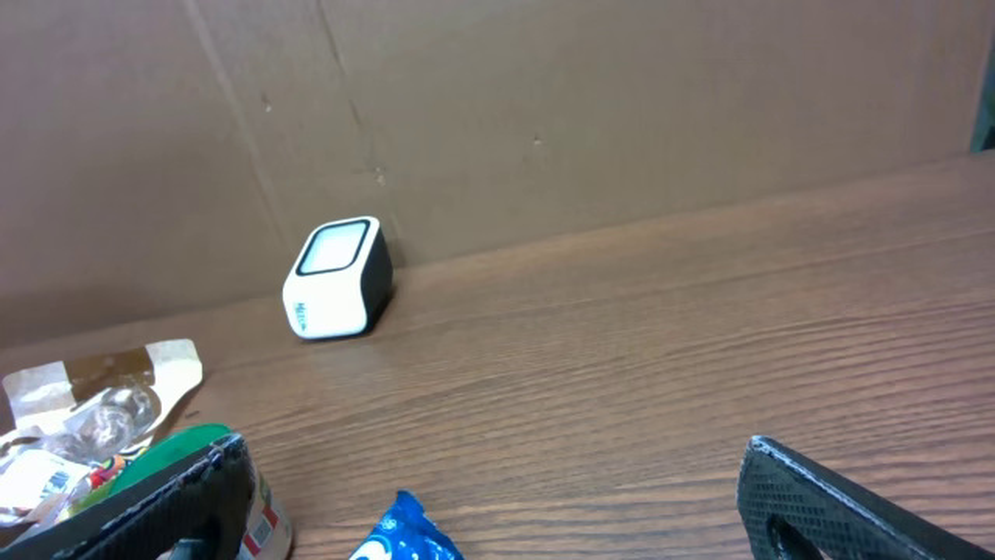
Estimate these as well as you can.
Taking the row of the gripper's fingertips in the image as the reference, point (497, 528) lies below it.
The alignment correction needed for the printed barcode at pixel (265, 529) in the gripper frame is 0.131 m to the left and 0.177 m down.
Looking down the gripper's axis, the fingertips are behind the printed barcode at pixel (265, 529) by 0.127 m.
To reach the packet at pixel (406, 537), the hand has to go left.
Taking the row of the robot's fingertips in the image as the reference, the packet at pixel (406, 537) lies below it.
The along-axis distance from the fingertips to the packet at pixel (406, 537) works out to 0.104 m.
